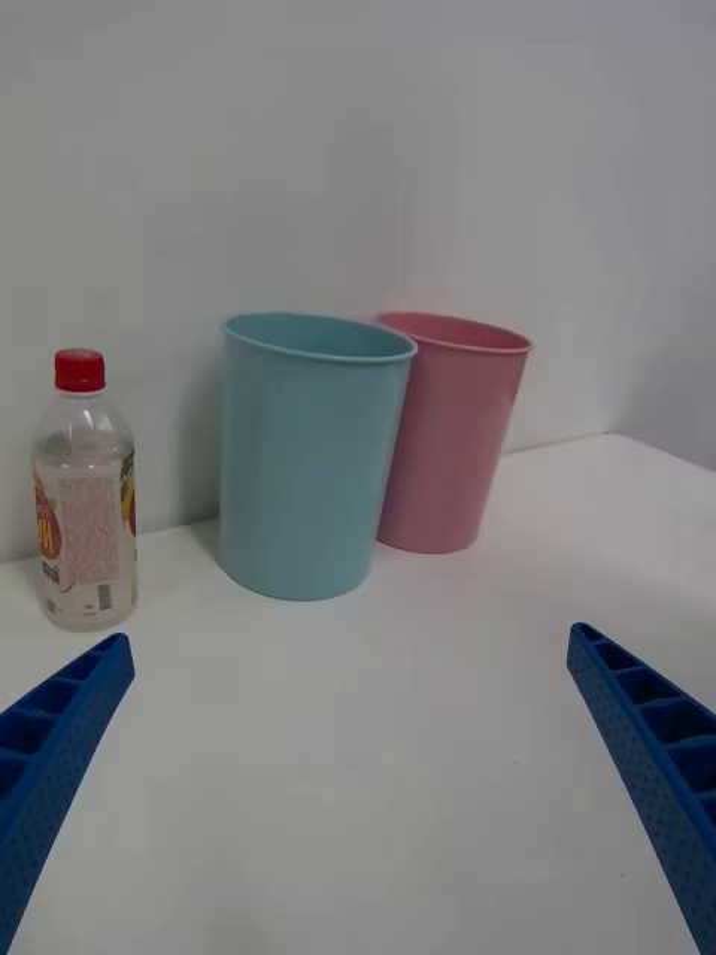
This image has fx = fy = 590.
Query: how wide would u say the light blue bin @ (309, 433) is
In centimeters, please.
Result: 14.0 cm
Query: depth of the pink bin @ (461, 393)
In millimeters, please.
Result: 532 mm
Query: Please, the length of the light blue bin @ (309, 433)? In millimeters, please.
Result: 261 mm
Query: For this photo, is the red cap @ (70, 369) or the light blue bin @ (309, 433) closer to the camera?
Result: The red cap
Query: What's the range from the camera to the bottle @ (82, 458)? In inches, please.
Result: 15.4 in
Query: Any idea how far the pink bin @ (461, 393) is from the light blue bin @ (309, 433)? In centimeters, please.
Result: 16.5 cm
